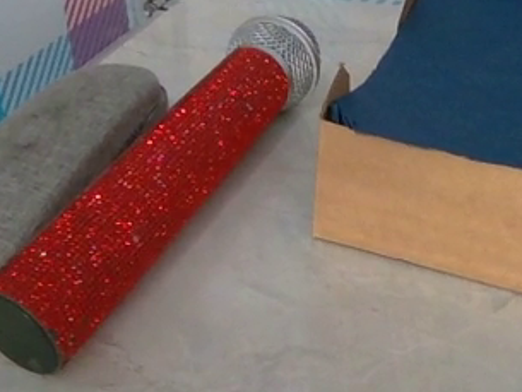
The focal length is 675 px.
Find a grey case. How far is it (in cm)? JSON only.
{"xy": [33, 173], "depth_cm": 26.9}
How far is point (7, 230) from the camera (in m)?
0.25
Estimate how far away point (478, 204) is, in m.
0.23
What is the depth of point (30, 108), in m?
0.31
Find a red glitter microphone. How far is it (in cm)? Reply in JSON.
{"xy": [153, 207], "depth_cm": 25.6}
